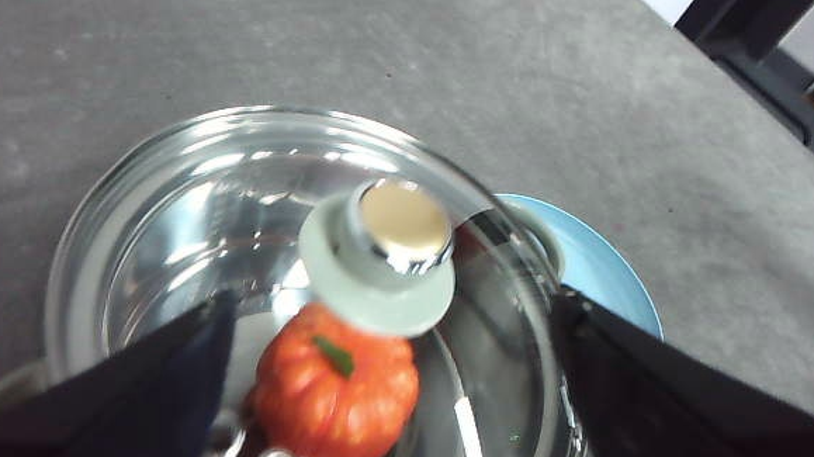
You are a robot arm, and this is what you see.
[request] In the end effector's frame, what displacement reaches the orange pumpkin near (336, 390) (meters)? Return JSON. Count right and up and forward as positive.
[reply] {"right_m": -0.027, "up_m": -0.124, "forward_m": 0.129}
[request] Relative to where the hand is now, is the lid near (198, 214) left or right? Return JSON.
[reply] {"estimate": "left"}
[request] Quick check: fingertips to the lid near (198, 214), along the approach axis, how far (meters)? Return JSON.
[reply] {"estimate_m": 0.188}
